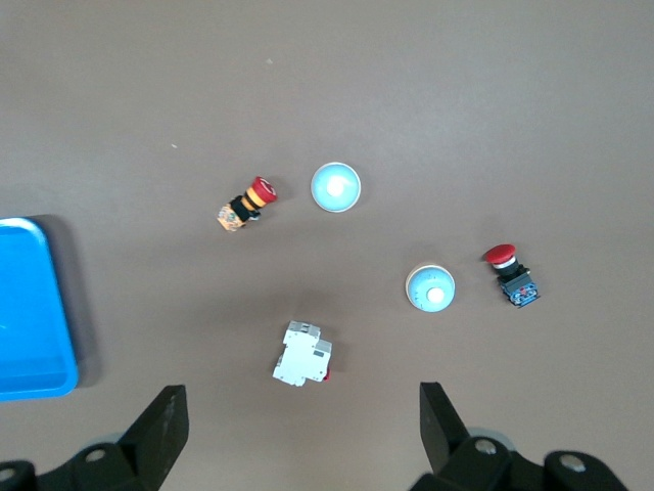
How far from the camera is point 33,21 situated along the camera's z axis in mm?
509

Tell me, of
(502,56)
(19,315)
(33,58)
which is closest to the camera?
(502,56)

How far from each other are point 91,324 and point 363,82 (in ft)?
1.693

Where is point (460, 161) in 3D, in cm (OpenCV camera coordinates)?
(16.8, -11.0, 50.5)

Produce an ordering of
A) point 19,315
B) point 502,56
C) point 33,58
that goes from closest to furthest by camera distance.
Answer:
1. point 502,56
2. point 33,58
3. point 19,315

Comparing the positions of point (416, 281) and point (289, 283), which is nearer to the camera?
point (416, 281)

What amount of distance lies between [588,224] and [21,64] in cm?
77.2

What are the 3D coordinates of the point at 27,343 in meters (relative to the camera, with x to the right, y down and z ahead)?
(-0.455, 0.144, 0.589)

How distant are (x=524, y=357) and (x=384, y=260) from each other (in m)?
0.239

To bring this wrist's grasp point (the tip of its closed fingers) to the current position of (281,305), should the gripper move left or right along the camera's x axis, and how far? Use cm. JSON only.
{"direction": "left", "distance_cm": 5.6}

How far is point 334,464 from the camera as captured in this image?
59.6 centimetres

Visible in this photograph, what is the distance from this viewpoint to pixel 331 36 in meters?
0.488

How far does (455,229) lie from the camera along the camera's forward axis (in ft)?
1.711

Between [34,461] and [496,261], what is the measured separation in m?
0.770

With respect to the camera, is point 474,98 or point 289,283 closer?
point 474,98

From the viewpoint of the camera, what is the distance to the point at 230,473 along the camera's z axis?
611 mm

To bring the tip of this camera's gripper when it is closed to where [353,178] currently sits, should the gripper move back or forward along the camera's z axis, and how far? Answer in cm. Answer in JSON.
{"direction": "forward", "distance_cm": 33.1}

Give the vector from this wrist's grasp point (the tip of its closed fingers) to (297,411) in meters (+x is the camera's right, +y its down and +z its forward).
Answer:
(-0.036, 0.184, 0.421)

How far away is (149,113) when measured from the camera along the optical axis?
520 mm

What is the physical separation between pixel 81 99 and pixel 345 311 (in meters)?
0.456

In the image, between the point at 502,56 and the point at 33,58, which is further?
the point at 33,58

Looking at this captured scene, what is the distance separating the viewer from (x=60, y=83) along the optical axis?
52.0cm

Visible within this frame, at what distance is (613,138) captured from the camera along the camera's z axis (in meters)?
0.487

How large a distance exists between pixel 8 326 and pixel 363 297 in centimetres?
53.0

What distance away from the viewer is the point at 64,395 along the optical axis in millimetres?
605

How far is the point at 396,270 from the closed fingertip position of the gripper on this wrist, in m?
0.388

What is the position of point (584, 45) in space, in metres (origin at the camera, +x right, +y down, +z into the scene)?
(0.306, -0.242, 0.471)
